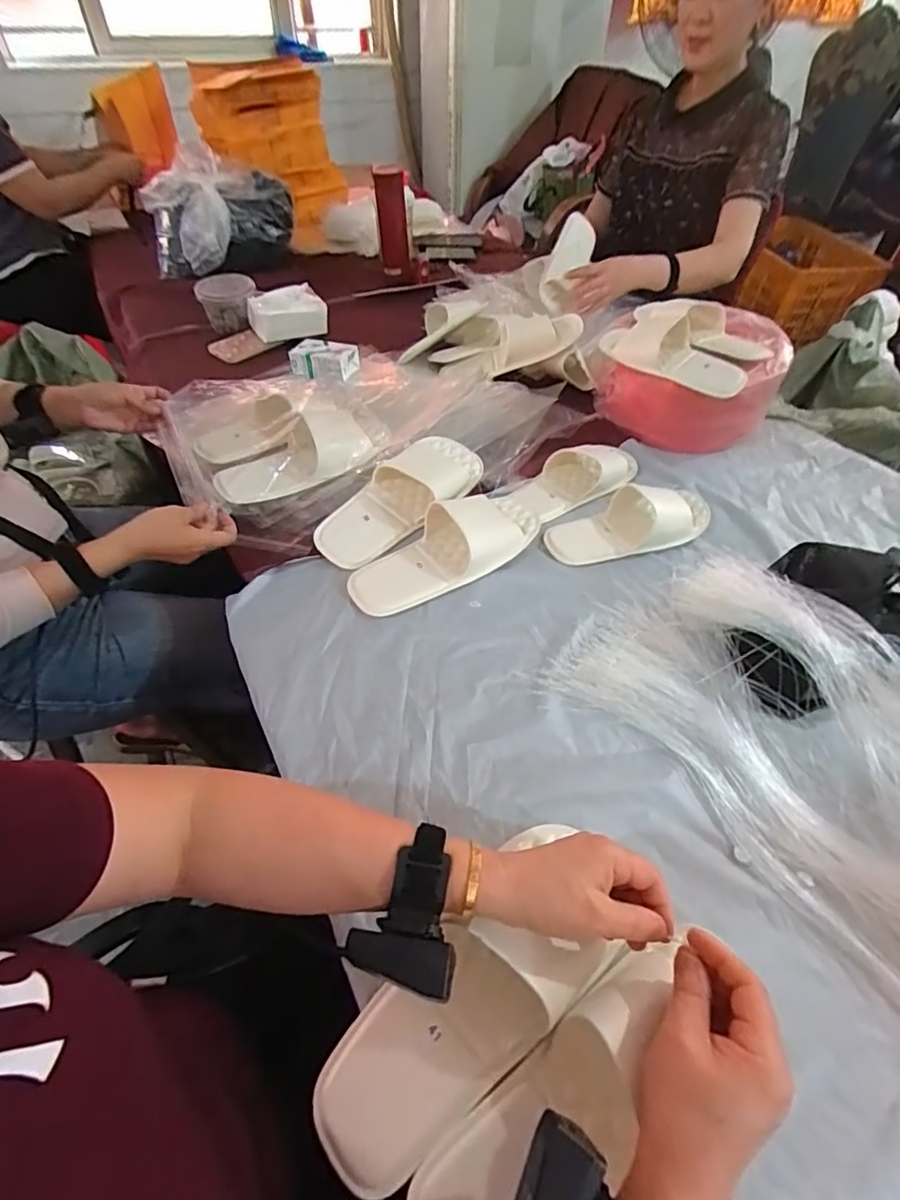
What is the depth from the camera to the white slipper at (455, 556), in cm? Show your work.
Edge pixels: (351, 600), (529, 511)
Physical size across the view ≈ 25.6 cm
Size in the image = √((529 - 351)² + (600 - 511)²) = 199 px
Focal length ≈ 550 px
Depth = focal length × physical size / size in the image = 550 × 25.6 / 199 = 70.8 cm
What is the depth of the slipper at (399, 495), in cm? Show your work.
Edge pixels: (320, 553), (467, 448)
Physical size across the view ≈ 25.1 cm
Size in the image = √((467 - 320)² + (553 - 448)²) = 181 px
Depth = focal length × physical size / size in the image = 550 × 25.1 / 181 = 76.3 cm
